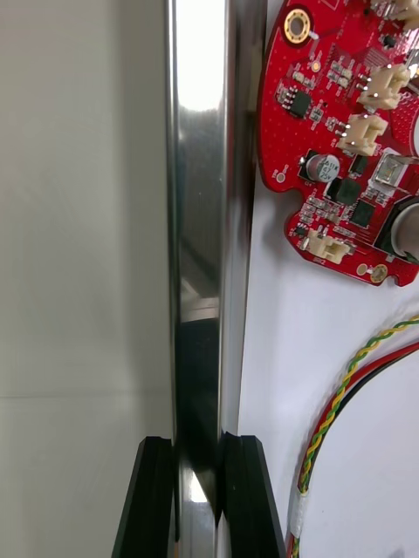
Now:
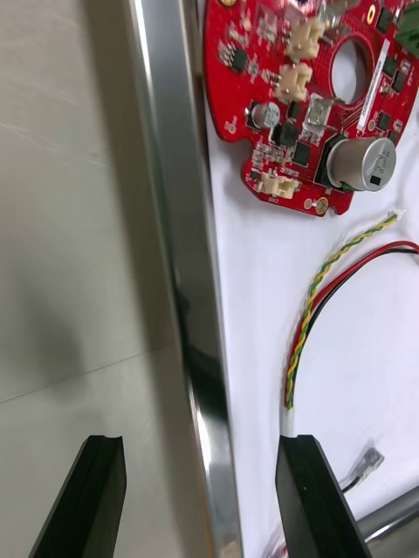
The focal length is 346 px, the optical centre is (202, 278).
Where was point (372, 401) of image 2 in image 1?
out of view
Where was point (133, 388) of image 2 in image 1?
out of view
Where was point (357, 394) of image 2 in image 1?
out of view
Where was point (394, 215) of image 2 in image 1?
out of view
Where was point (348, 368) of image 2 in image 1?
out of view
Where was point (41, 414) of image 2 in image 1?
out of view
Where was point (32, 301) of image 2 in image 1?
out of view
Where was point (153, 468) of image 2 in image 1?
out of view
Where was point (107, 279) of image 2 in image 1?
out of view
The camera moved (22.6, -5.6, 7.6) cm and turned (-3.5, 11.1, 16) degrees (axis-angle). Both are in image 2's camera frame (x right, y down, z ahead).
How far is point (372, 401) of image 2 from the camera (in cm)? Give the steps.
Match in image 1: out of view, so can't triangulate
Depth by eye: about 18.2 cm
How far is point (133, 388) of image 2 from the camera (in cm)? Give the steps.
Match in image 1: out of view, so can't triangulate
Depth by eye: about 12.4 cm
